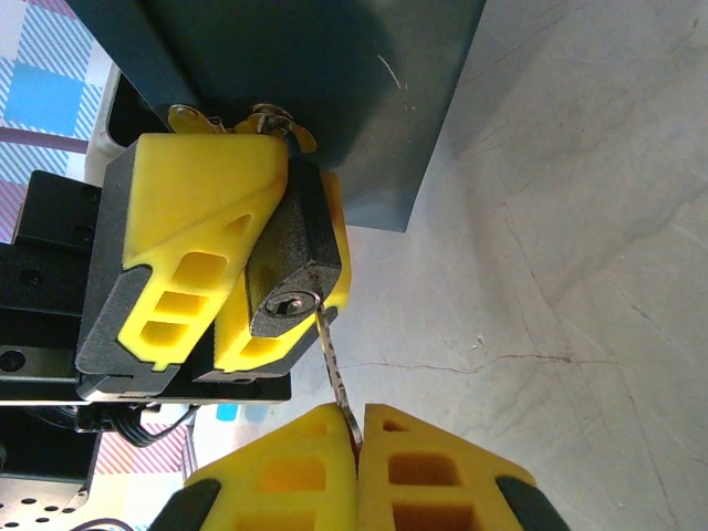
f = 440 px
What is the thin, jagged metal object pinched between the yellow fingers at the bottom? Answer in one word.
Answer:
Key
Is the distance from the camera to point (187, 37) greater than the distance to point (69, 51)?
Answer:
Nope
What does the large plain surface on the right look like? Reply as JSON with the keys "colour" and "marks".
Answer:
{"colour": "grey", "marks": "thin cracks"}
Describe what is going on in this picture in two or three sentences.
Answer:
A gripper with yellow fingers at the bottom holds a metal key up to the keyhole of a dark lock. The lock is held between another pair of yellow gripper fingers attached to black hardware. Behind them are a plain grey surface with thin cracks and, on the left, some colourful patterned material.
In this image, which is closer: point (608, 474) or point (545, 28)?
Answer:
Point (608, 474)
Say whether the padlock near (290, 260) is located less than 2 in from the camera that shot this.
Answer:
Nope
